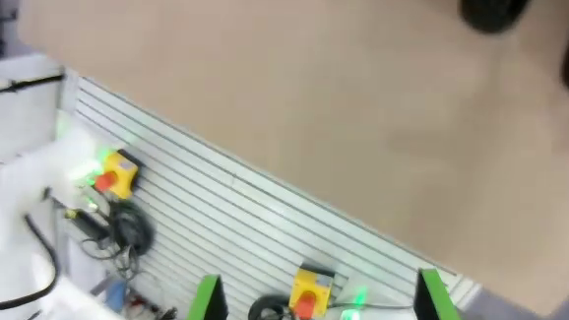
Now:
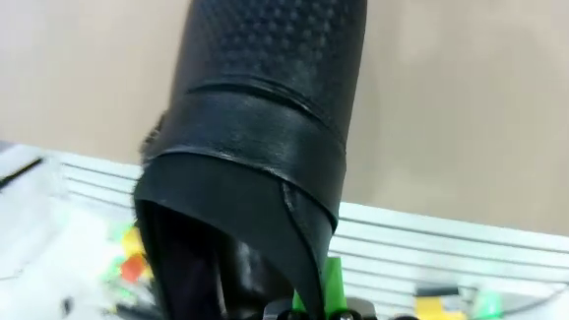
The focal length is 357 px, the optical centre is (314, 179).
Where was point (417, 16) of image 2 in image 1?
[331, 72]
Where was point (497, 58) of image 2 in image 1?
[373, 110]
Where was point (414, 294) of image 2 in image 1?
[299, 266]
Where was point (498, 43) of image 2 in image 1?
[376, 101]
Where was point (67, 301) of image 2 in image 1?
[47, 190]
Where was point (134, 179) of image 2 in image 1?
[132, 119]
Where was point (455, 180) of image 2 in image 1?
[329, 177]
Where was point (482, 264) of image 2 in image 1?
[358, 261]
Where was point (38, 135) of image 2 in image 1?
[77, 61]
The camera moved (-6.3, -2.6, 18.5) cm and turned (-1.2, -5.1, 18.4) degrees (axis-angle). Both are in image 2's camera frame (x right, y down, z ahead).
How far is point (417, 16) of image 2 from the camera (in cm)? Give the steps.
In image 1: (331, 72)
Lens distortion: too large to triangulate
Depth by eye: about 23.8 cm
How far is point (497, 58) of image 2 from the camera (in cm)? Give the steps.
In image 1: (373, 110)
Lens distortion: too large to triangulate
Depth by eye: about 23.8 cm
